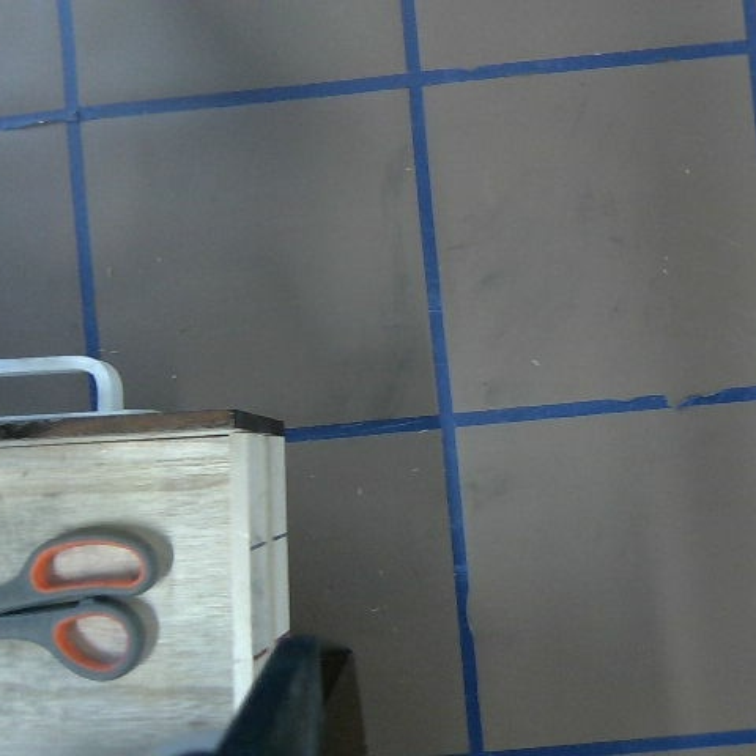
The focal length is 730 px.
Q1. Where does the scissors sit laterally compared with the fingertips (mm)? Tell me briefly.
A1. Roughly 242 mm to the left for the scissors.

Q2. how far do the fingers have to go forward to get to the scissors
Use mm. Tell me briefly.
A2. Approx. 223 mm.

